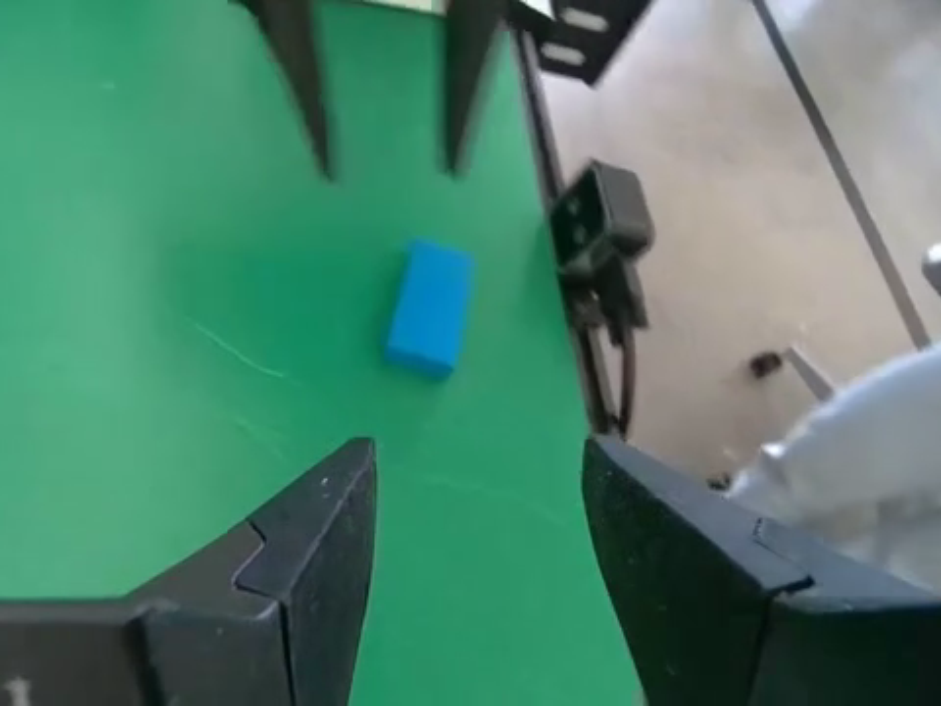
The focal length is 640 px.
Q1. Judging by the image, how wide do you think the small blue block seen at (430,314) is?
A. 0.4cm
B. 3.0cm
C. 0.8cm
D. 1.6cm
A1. B

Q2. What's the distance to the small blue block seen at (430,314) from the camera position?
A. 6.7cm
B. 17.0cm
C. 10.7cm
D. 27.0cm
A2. D

